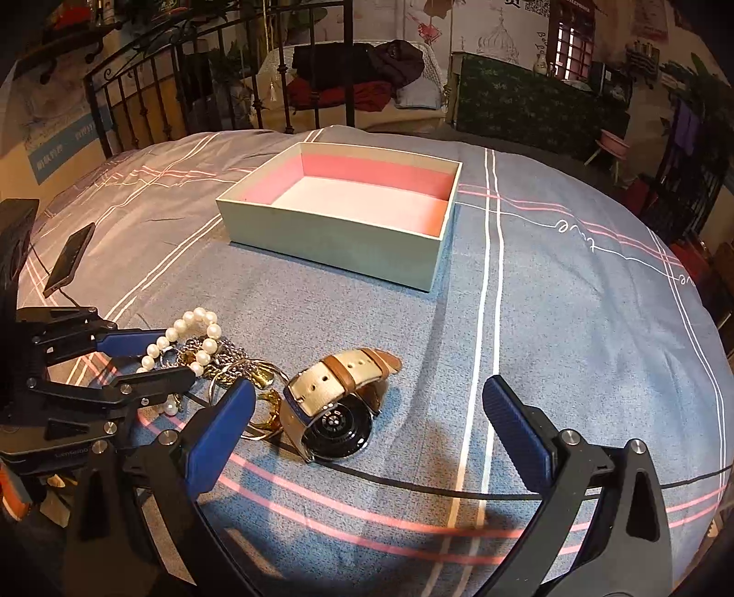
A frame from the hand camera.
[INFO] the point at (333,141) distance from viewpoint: 434mm
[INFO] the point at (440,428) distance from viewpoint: 137mm
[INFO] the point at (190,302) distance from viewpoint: 198mm
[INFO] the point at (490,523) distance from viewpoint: 91mm
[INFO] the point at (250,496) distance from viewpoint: 105mm
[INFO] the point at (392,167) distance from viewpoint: 293mm
